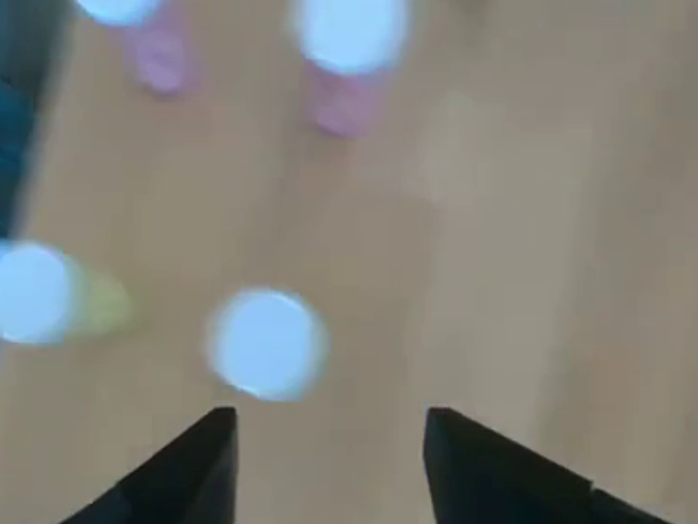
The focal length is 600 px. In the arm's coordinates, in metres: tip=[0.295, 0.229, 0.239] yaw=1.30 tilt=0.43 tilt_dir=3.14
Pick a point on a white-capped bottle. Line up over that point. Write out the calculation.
White-capped bottle: pixel (267, 343)
Spot straight below the gripper: (332, 395)
Gap right in the picture ≈ -0.015 m
Gap up in the picture ≈ 0.017 m
Picture right, in the arm's axes = (cos(yaw), sin(yaw)) = (cos(1.30), sin(1.30)) = (0.267, 0.964)
Picture up, in the arm's axes = (-sin(yaw), cos(yaw)) = (-0.964, 0.267)
Move = gap right × picture right + gap up × picture up = -0.015 × (0.267, 0.964) + 0.017 × (-0.964, 0.267) = (-0.020, -0.010) m
New position = tip + move = (0.295, 0.229) + (-0.020, -0.010) = (0.275, 0.219) m
Length of the move = √((-0.020)² + (-0.010)²) = 0.022 m
Lined up to begin with (within 0.02 m)? 0.022 ≥ 0.02, so no
